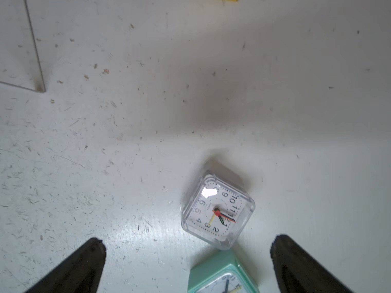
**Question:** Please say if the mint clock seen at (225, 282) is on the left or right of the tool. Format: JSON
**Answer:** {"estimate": "right"}

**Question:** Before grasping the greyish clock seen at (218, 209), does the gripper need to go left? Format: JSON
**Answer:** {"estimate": false}

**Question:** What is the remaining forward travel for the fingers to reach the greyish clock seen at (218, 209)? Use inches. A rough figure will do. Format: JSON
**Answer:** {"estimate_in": 3}

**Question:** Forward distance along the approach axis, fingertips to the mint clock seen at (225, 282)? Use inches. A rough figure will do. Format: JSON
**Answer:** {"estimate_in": 2}

